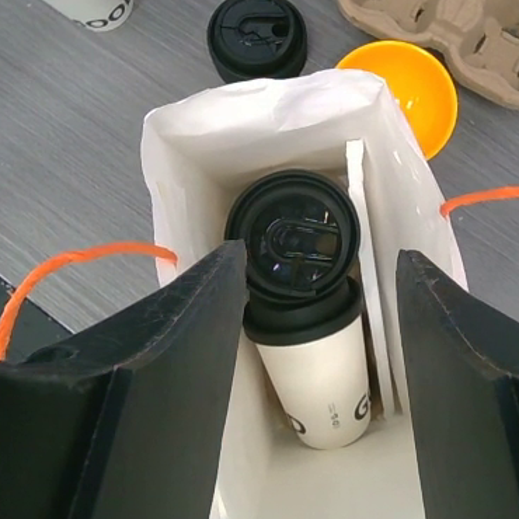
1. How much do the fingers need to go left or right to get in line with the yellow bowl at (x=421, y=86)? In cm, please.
Something like 8 cm to the right.
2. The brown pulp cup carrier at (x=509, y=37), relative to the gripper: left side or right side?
Going by the photo, right.
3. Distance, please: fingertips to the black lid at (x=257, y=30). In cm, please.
Something like 38 cm.
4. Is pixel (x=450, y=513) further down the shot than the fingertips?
Yes.
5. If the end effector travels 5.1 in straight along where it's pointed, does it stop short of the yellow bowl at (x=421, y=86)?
yes
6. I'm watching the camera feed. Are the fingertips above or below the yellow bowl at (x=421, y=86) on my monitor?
In the camera image, the fingertips are below the yellow bowl at (x=421, y=86).
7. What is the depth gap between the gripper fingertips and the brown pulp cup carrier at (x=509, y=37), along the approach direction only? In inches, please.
Still 14 in.
